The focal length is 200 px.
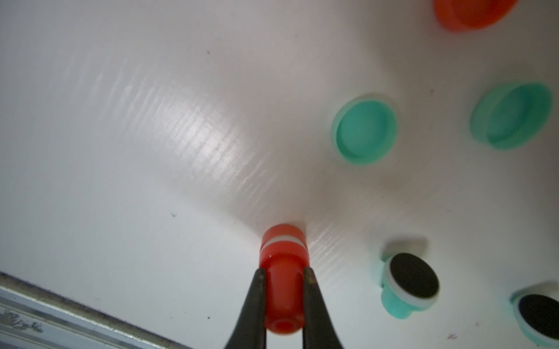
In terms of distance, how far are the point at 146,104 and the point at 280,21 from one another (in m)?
0.06

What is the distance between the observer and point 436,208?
0.352ft

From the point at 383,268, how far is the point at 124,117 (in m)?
0.16

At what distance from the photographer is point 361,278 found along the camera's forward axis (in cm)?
12.6

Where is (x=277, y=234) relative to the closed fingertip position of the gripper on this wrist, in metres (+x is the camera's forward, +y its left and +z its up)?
(0.006, 0.004, 0.020)

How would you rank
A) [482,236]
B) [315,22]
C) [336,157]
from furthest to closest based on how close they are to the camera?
[482,236], [336,157], [315,22]

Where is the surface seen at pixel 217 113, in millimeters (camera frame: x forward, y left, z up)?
(83, 29, 23)

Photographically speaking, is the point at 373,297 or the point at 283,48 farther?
the point at 373,297

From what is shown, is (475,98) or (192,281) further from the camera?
(192,281)

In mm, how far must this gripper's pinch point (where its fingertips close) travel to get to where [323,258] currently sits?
32

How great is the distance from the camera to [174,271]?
11.7cm

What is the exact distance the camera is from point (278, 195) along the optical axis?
0.328 feet

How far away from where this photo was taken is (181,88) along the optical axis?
0.08 metres

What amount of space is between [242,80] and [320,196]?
62 mm

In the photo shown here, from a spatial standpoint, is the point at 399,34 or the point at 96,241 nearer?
the point at 399,34

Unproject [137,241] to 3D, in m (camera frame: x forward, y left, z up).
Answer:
(0.108, 0.081, -0.036)

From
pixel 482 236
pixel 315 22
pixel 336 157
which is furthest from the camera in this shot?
pixel 482 236

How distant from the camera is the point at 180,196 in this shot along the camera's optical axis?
0.10 m

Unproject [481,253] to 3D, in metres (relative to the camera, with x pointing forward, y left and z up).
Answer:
(0.121, -0.123, -0.048)

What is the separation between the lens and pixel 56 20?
6.9 cm

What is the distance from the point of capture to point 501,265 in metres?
0.13

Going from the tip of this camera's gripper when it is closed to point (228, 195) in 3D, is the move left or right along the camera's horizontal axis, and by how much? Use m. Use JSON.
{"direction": "left", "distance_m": 0.028}

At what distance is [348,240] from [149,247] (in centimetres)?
11.3

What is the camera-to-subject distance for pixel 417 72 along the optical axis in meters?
0.08

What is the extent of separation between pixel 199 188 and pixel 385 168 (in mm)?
93

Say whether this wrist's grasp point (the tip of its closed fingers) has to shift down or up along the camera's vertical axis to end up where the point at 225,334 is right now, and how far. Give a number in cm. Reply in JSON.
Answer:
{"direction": "down", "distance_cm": 6.1}

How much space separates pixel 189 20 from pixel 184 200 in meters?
0.07
